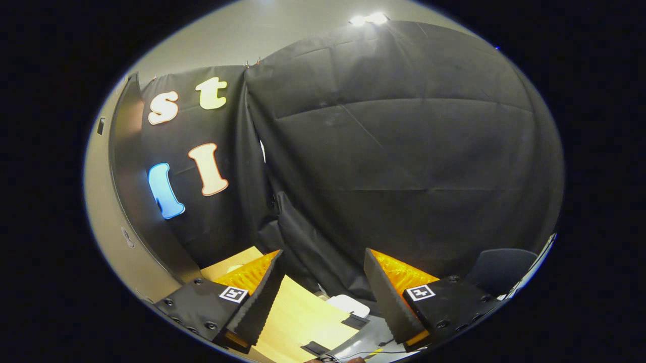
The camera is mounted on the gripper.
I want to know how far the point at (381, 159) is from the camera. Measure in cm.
55
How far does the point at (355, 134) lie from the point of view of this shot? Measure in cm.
56
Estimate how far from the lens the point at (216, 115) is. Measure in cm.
69
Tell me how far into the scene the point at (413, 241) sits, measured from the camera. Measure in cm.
58
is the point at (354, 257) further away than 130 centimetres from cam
no
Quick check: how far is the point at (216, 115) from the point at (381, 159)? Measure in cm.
90
